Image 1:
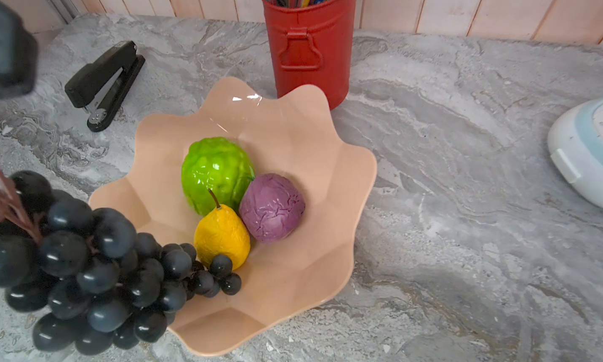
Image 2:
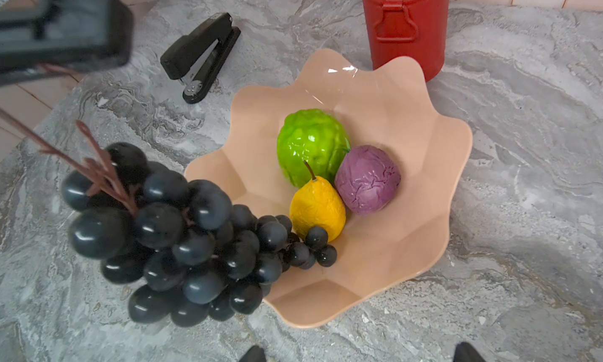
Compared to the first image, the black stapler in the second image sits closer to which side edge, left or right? Right
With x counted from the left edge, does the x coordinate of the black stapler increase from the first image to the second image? Yes
